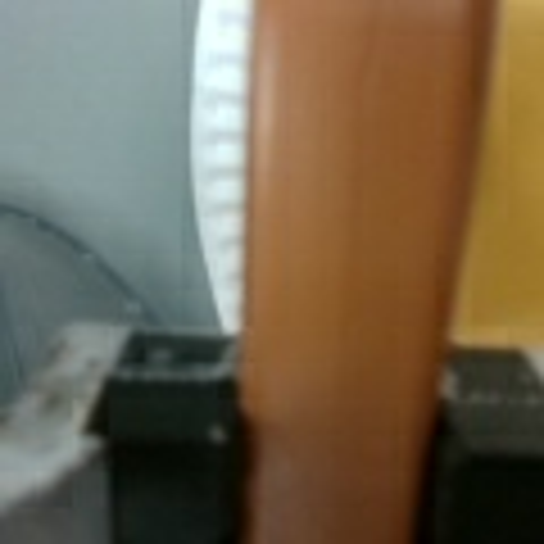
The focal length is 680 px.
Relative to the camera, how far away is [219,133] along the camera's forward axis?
17.0 centimetres

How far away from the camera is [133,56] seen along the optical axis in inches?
8.30

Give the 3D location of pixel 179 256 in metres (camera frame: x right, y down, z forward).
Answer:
(-0.037, -0.012, 0.219)

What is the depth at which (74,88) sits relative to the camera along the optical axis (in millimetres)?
231

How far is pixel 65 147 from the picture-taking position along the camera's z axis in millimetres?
241

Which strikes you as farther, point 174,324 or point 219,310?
point 174,324

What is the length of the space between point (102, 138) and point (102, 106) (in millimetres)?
10

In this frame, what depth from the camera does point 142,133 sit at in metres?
0.217

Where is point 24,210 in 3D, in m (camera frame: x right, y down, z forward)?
(-0.103, -0.032, 0.264)

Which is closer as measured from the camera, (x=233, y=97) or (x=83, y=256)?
(x=233, y=97)

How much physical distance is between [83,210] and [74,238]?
0.48 inches

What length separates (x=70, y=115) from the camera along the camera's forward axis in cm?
23.5

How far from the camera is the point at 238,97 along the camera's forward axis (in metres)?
0.166

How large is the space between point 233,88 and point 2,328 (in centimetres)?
11.2

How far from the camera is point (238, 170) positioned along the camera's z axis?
0.563ft

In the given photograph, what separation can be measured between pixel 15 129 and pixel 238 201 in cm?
12.7

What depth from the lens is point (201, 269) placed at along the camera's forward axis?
215 mm

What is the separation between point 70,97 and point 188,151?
2.18 inches

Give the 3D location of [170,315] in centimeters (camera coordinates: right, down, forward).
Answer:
(-4.1, 0.7, 22.7)

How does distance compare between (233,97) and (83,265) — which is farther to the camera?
(83,265)
